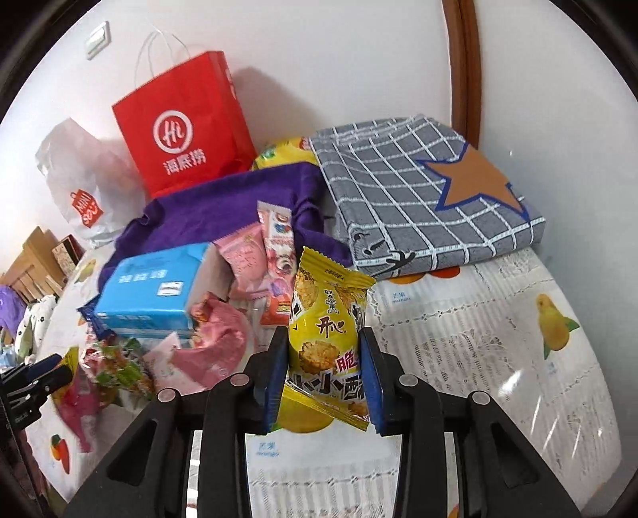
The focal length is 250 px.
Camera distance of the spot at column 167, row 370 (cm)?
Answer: It's about 17.3 centimeters away.
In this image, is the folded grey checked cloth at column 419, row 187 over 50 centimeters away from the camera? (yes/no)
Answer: no
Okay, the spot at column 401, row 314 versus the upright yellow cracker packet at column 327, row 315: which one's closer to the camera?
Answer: The upright yellow cracker packet at column 327, row 315, by the look of it.
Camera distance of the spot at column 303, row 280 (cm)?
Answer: Close to 10.1 centimeters.
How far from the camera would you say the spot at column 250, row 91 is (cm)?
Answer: Looks like 38.7 centimeters.
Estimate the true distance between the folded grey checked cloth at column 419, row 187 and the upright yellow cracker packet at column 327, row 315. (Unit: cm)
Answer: About 27.2 centimeters apart.
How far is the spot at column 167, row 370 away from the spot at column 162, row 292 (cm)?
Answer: I get 7.0 centimeters.
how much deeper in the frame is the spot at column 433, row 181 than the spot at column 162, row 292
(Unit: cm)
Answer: Something like 12.3 centimeters.
